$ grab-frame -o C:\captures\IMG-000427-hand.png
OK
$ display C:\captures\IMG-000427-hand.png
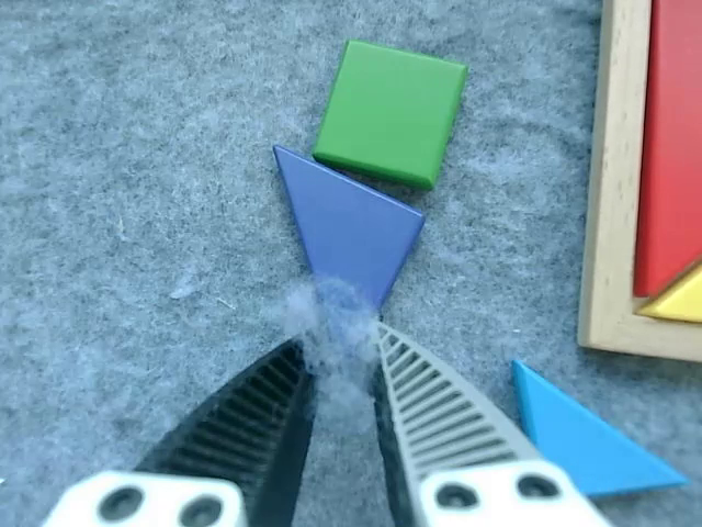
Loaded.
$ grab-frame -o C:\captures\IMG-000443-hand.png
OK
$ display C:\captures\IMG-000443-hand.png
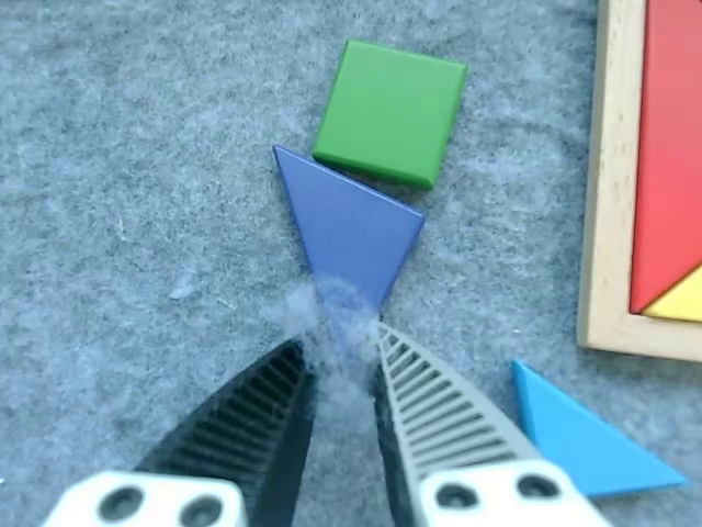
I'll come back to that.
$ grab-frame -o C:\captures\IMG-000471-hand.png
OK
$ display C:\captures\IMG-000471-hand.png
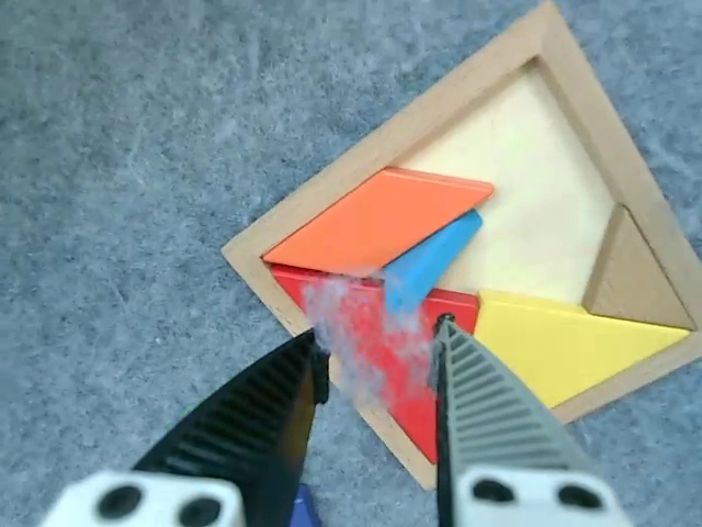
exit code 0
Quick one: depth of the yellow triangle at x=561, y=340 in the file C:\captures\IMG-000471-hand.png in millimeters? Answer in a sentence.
The yellow triangle at x=561, y=340 in the file C:\captures\IMG-000471-hand.png has a depth from the camera of 161 mm.
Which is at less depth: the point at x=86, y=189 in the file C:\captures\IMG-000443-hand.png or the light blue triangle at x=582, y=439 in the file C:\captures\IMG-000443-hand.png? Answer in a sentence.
Comparing the point at x=86, y=189 in the file C:\captures\IMG-000443-hand.png and the light blue triangle at x=582, y=439 in the file C:\captures\IMG-000443-hand.png, the smaller distance from the camera belongs to the light blue triangle at x=582, y=439 in the file C:\captures\IMG-000443-hand.png.
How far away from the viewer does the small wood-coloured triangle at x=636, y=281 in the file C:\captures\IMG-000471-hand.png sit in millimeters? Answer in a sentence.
The small wood-coloured triangle at x=636, y=281 in the file C:\captures\IMG-000471-hand.png has a depth from the camera of 153 mm.
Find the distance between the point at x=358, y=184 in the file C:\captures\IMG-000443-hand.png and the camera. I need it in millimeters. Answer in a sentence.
The point at x=358, y=184 in the file C:\captures\IMG-000443-hand.png appears at a camera distance of 132 mm.
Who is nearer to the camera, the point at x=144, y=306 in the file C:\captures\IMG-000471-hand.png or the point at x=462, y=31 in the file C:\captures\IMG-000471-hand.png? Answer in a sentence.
Looking at the point at x=144, y=306 in the file C:\captures\IMG-000471-hand.png and the point at x=462, y=31 in the file C:\captures\IMG-000471-hand.png, the camera sits closer to the point at x=462, y=31 in the file C:\captures\IMG-000471-hand.png.
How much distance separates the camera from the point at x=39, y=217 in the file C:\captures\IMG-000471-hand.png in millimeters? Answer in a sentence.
The point at x=39, y=217 in the file C:\captures\IMG-000471-hand.png sits 167 mm from the camera.
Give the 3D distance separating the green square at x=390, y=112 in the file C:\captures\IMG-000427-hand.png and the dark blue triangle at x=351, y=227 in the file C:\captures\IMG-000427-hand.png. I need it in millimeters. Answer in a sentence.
Taking depth into account, the green square at x=390, y=112 in the file C:\captures\IMG-000427-hand.png and the dark blue triangle at x=351, y=227 in the file C:\captures\IMG-000427-hand.png are 32 mm apart.
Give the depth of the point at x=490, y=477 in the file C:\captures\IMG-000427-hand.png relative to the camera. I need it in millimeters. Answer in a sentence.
The image puts the point at x=490, y=477 in the file C:\captures\IMG-000427-hand.png at a depth of 73 mm.
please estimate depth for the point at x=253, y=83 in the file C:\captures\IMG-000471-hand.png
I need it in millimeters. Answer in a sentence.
Looking through the camera, the point at x=253, y=83 in the file C:\captures\IMG-000471-hand.png is about 148 mm away.
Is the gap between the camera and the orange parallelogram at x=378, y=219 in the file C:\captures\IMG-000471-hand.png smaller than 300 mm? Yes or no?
yes
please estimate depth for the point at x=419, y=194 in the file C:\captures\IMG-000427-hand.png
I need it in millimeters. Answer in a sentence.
The point at x=419, y=194 in the file C:\captures\IMG-000427-hand.png appears at a camera distance of 139 mm.
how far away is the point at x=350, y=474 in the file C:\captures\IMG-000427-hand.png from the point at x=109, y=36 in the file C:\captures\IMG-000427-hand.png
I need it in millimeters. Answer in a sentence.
The point at x=109, y=36 in the file C:\captures\IMG-000427-hand.png and the point at x=350, y=474 in the file C:\captures\IMG-000427-hand.png are 149 mm apart.
